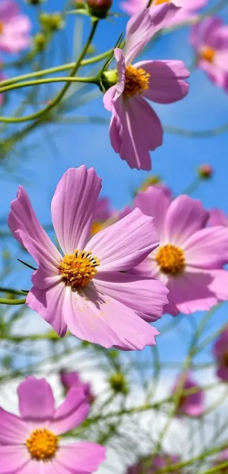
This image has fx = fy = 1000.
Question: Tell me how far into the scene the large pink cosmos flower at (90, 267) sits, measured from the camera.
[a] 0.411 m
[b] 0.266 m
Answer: [a]

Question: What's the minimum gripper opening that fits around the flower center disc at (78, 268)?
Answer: 0.015 m

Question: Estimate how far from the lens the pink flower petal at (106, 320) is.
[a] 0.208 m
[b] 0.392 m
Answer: [b]

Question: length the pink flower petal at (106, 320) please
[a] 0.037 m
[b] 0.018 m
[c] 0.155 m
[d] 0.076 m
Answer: [a]

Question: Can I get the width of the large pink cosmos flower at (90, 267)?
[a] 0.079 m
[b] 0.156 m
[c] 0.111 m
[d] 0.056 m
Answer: [a]

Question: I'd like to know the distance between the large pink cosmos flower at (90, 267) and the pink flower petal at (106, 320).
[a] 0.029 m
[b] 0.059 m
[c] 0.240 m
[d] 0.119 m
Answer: [a]

